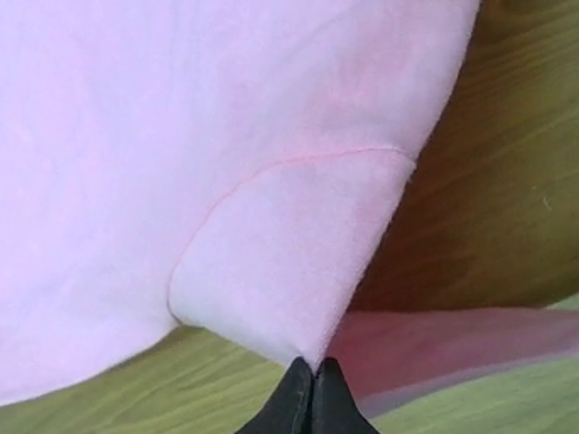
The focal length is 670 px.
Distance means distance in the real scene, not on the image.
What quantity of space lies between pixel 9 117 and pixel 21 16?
60 mm

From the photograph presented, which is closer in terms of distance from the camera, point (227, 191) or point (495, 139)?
point (495, 139)

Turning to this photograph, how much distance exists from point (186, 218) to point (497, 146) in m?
0.160

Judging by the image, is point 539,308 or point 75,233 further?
point 75,233

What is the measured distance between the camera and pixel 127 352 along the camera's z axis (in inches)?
15.09

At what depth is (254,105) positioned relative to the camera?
0.297 meters

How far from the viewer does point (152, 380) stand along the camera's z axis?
0.394m

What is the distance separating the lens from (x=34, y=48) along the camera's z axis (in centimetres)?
37.4

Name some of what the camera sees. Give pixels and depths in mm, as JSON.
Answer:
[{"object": "cloth", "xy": [100, 97], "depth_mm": 354}]

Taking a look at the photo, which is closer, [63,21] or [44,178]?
[63,21]

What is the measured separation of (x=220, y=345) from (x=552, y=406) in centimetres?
17.5

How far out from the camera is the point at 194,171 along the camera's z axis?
32.7 centimetres

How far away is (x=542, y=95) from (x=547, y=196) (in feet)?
0.119

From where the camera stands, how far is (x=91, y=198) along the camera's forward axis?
0.376 meters

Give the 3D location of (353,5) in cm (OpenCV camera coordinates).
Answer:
(2.5, -7.9, 25.7)

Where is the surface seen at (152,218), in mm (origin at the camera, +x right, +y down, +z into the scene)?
(-70, 2, 352)

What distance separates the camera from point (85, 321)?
40.4cm

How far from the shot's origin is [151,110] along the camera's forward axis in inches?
13.21
